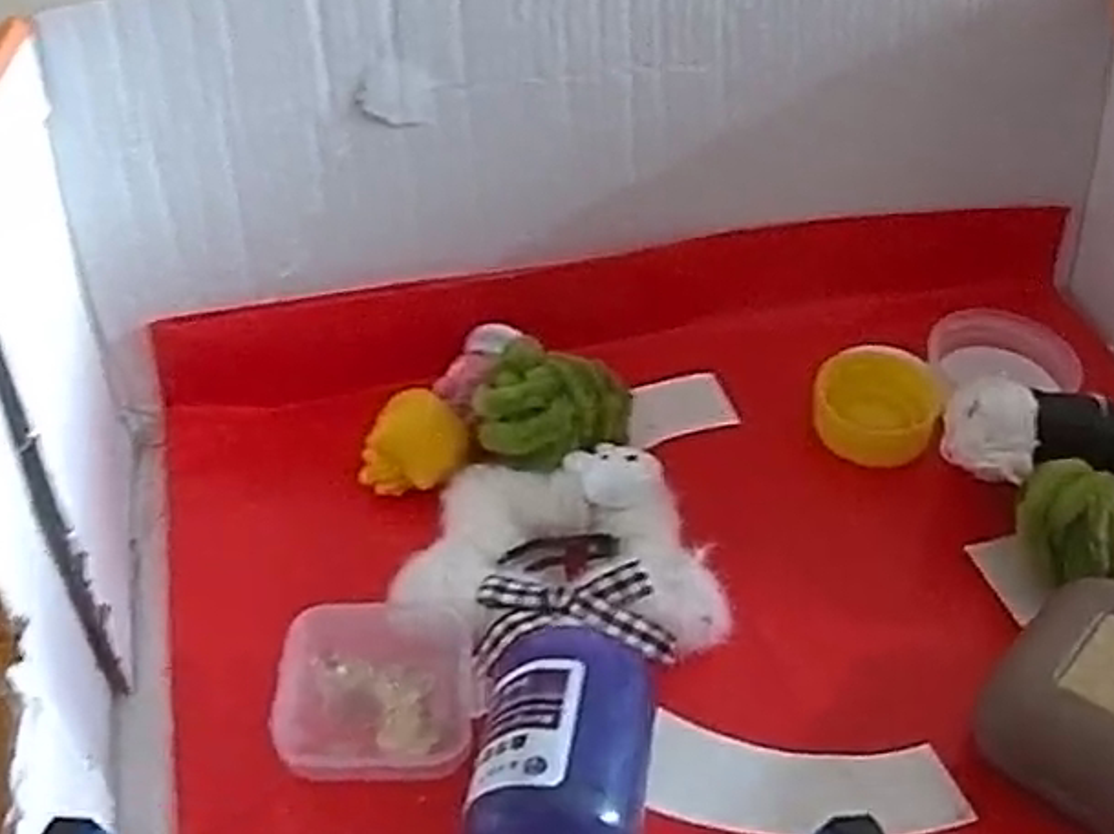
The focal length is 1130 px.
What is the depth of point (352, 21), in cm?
22.4
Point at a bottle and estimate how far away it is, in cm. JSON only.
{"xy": [564, 745], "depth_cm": 16.2}
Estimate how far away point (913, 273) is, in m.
0.288
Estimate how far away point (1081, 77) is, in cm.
25.4
